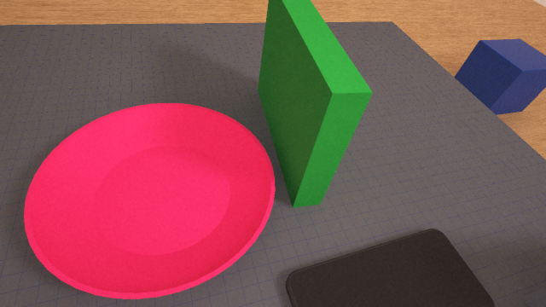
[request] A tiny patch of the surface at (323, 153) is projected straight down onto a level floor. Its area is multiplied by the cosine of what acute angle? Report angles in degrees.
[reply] About 90 degrees
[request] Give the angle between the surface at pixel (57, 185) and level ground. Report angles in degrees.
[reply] About 35 degrees
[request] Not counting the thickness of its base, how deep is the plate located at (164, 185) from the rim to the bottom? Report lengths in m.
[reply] About 0.021 m
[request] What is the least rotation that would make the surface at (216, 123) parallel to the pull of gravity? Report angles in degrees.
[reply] About 52 degrees
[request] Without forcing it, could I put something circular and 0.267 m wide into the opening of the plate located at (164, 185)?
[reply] No
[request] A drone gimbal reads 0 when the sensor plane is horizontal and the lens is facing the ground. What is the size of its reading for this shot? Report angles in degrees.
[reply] About 42 degrees
